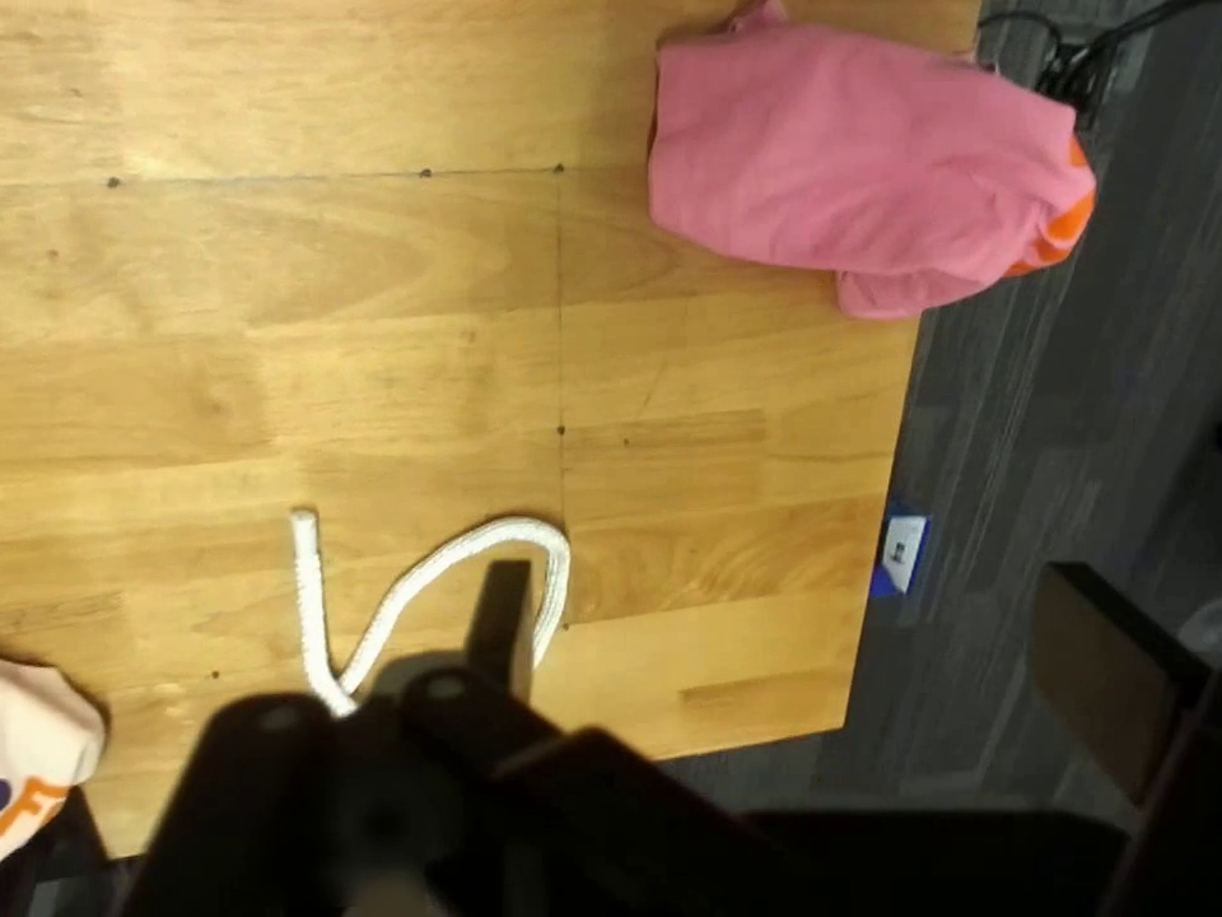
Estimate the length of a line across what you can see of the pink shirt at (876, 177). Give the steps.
Actual size ≈ 21.0 cm
Endpoints: (655, 108), (1076, 241)
Size in the image = √((1076 - 655)² + (241 - 108)²) = 442 px
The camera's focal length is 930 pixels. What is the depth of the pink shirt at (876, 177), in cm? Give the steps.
Distance from the camera = focal length · actual size / size in the image = 930 · 21.0 / 442 = 44.2 cm
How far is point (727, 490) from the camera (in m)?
0.611
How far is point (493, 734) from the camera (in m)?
0.105
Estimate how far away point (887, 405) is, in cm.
60.8
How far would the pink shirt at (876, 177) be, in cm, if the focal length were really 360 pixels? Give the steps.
Distance from the camera = focal length · actual size / size in the image = 360 · 21.0 / 442 = 17.1 cm
